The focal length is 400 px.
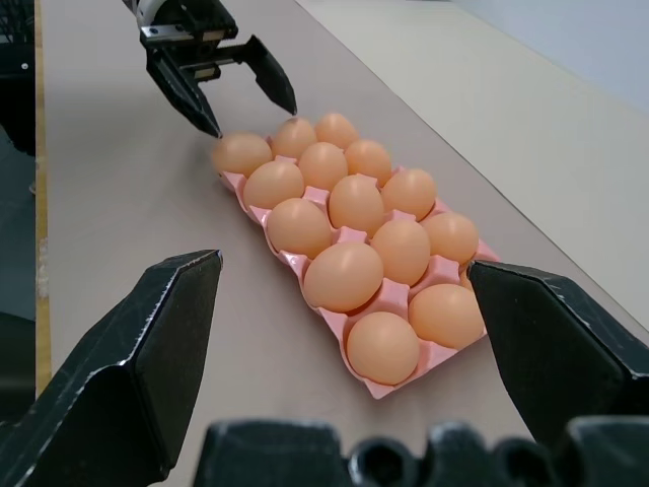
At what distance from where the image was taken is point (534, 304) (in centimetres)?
7.5

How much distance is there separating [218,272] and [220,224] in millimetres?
212

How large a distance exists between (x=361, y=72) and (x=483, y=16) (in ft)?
1.169

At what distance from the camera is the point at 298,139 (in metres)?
0.329

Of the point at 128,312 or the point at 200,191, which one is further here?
the point at 200,191

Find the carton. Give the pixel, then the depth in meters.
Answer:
(376, 389), 0.207 meters

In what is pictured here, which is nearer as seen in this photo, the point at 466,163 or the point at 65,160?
the point at 65,160

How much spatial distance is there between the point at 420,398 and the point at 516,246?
17.7 centimetres

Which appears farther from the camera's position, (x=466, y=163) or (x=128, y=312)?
(x=466, y=163)

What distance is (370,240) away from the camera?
274mm

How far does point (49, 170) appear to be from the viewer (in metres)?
0.326

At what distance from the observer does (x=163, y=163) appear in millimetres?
349

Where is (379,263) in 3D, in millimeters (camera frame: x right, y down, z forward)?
(36, 13, 242)

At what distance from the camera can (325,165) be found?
301mm

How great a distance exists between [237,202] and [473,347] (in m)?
0.206

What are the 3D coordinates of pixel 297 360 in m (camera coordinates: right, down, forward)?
(-0.013, 0.069, 0.235)

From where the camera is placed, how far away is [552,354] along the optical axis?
2.75 inches

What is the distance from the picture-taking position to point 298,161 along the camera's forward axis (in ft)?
1.052
